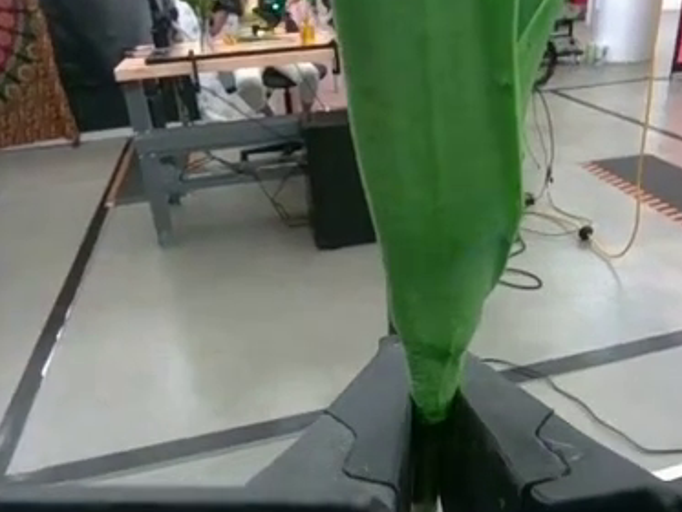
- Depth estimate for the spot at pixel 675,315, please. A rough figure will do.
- 2.0 m
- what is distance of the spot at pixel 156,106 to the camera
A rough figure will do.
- 2.7 m
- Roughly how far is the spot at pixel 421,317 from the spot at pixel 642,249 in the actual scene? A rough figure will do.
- 2.7 m
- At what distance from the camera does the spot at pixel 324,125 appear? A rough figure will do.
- 2.4 m
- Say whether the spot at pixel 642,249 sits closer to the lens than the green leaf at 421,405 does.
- no
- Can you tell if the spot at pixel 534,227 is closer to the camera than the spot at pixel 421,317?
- no
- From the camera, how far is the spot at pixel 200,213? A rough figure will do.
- 3.1 m
